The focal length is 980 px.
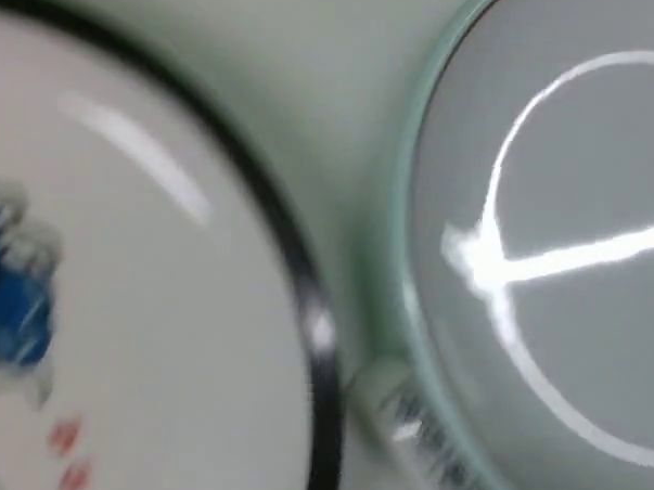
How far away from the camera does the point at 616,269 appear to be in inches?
10.58

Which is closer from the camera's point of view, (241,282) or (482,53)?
(241,282)

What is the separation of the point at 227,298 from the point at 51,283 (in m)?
0.04

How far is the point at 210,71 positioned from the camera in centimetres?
26.3

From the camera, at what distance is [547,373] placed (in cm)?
25.1

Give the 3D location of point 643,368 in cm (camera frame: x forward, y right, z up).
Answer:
(26.1, 8.7, -3.4)

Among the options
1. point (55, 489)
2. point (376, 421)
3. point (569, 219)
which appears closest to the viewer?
point (55, 489)

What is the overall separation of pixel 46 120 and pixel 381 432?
10.7cm

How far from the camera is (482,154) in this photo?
26.3cm

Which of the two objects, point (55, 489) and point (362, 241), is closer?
point (55, 489)

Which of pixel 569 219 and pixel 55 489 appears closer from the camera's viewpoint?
pixel 55 489

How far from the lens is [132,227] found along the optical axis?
237 millimetres

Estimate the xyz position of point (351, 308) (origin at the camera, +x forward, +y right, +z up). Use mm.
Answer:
(254, 6, -16)

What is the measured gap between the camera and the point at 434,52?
0.26 meters

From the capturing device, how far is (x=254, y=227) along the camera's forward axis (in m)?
0.23

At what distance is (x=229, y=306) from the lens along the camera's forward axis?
0.23 meters

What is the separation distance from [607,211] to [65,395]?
0.15 m

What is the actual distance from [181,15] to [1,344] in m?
0.10

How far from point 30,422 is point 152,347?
3.0cm

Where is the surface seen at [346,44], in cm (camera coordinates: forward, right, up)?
(27.6, 0.6, 5.5)

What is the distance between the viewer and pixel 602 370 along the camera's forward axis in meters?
0.26

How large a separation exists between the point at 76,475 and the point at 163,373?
2.8 centimetres

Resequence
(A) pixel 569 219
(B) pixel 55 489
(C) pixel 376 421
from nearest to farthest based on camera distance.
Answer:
(B) pixel 55 489
(C) pixel 376 421
(A) pixel 569 219
